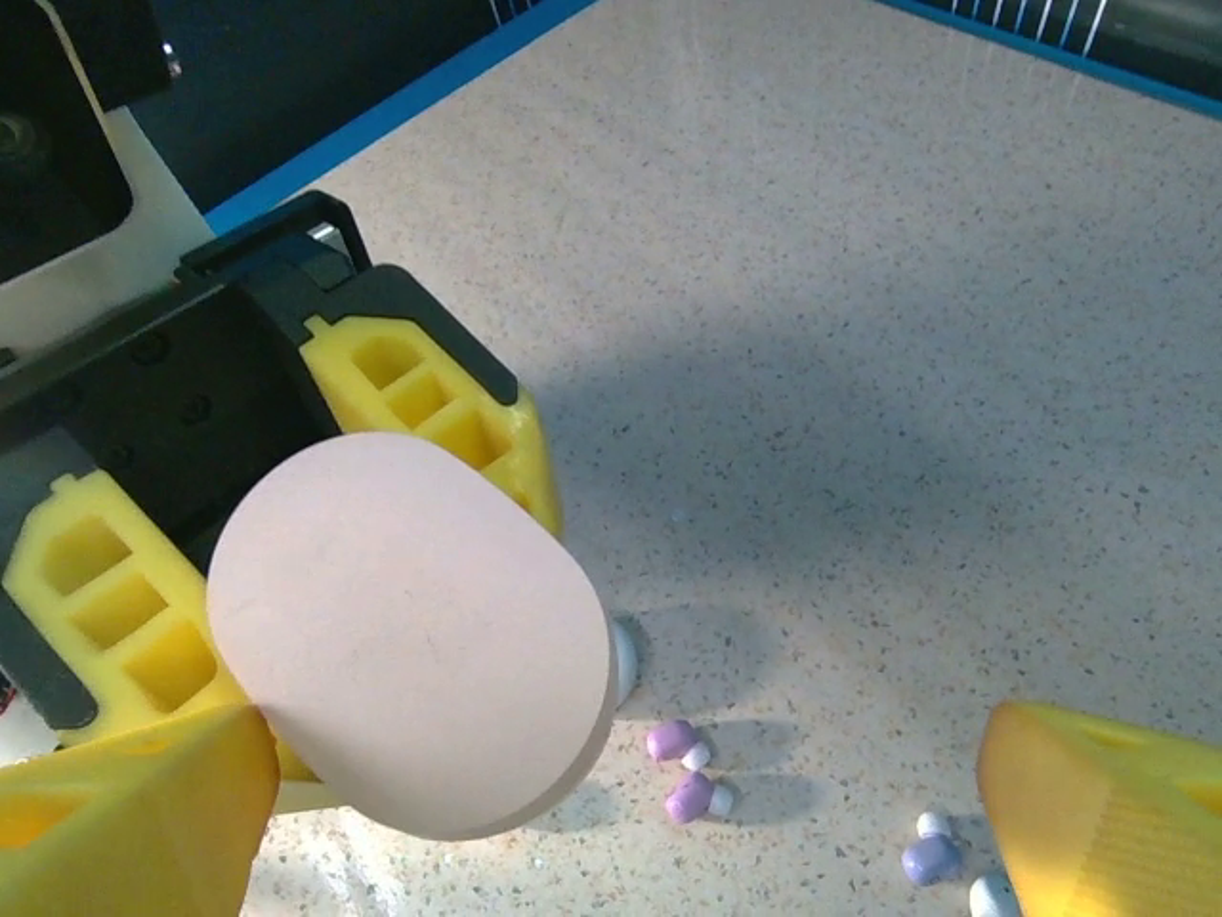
Prompt: Need depth of the pale pink pebble-shaped charging case from the camera. Roughly is fine.
Response: 92 mm

Prompt: I'm about to grab the pale pink pebble-shaped charging case. How wide is it? Roughly is fine.
Response: 40 mm

Prompt: Measure the pale pink pebble-shaped charging case for me, longest side. Roughly is fine.
Response: 58 mm

